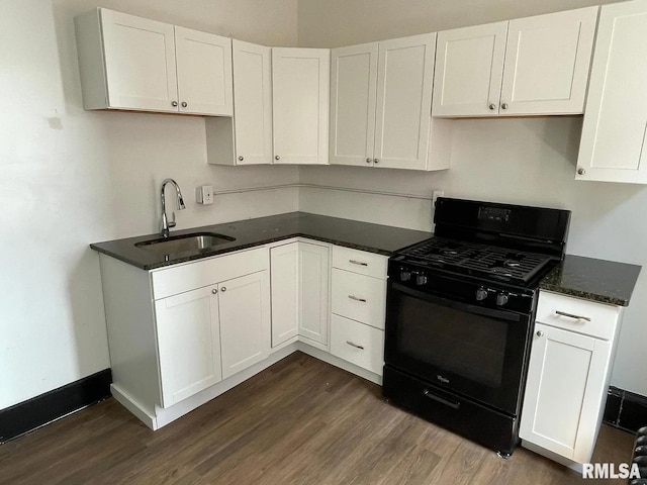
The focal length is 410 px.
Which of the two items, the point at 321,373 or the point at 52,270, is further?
the point at 321,373

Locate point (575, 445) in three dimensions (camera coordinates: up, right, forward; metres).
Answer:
(-0.94, 1.17, 1.90)

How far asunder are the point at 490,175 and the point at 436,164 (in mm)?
339

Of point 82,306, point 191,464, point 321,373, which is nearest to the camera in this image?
point 191,464

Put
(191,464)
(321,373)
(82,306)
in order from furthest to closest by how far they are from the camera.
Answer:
(321,373), (82,306), (191,464)

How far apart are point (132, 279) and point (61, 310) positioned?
21.0 inches

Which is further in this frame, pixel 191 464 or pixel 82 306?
pixel 82 306

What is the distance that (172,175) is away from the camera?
267 cm

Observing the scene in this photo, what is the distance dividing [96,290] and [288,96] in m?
1.75

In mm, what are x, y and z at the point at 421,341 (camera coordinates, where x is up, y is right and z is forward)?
(-547, 541, 2271)

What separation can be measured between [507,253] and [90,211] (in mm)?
2396

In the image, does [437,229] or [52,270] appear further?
[437,229]

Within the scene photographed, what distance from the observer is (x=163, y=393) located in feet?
7.08

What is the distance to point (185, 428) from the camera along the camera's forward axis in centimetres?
226

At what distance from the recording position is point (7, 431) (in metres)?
2.15

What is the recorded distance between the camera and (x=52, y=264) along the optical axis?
2211 millimetres

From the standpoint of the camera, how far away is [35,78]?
79.9 inches

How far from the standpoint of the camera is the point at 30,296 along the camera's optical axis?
216cm

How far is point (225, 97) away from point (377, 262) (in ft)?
4.54

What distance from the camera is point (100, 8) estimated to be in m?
1.96

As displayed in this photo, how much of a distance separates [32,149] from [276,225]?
1510 millimetres

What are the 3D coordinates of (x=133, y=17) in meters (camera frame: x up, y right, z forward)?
(1.13, -0.95, 2.06)

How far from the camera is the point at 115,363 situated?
8.13 feet
